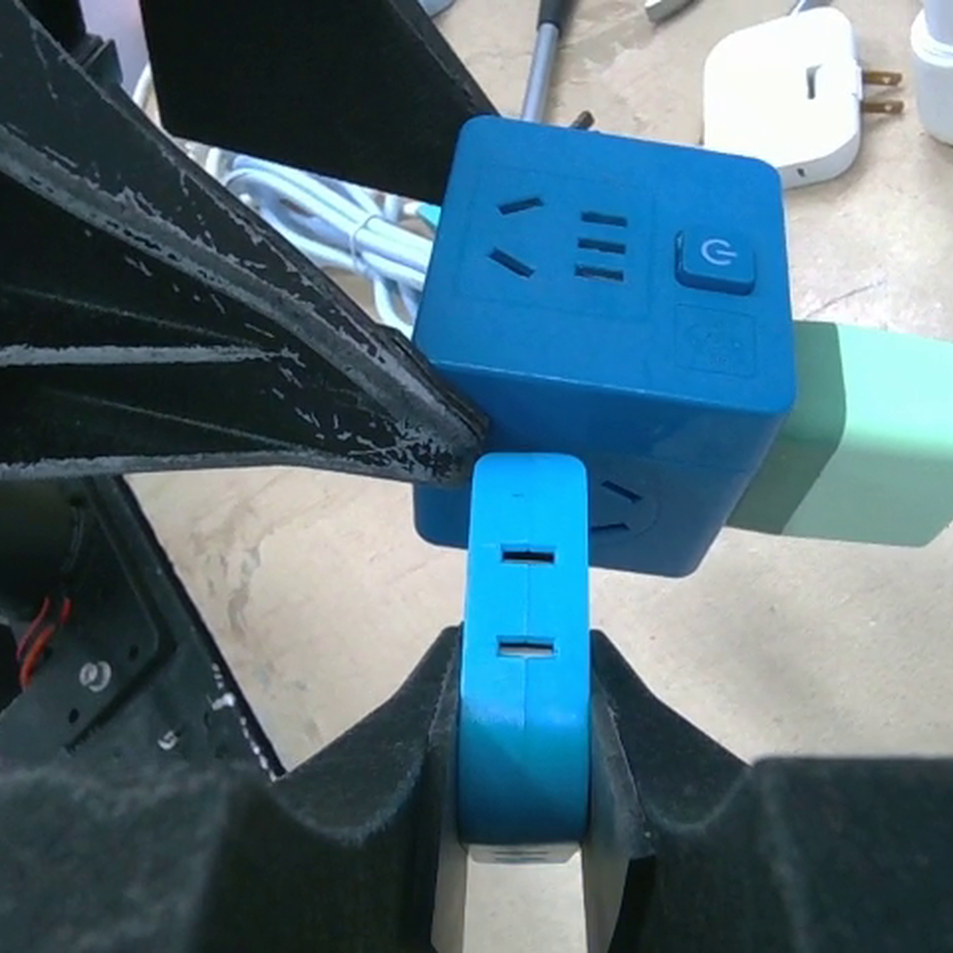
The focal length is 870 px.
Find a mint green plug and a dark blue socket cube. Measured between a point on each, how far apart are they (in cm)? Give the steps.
Mint green plug: pixel (896, 437), depth ≈ 14.4 cm
Dark blue socket cube: pixel (604, 302), depth ≈ 13.5 cm
Difference across the image ≈ 5.4 cm
Depth difference = 14.4 - 13.5 = 0.9 cm
Total distance = √(difference across the image² + depth difference²) = √(5.4² + 0.9²) = 5.5 cm
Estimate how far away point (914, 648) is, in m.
0.258
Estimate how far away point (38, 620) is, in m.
0.408
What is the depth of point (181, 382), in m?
0.125
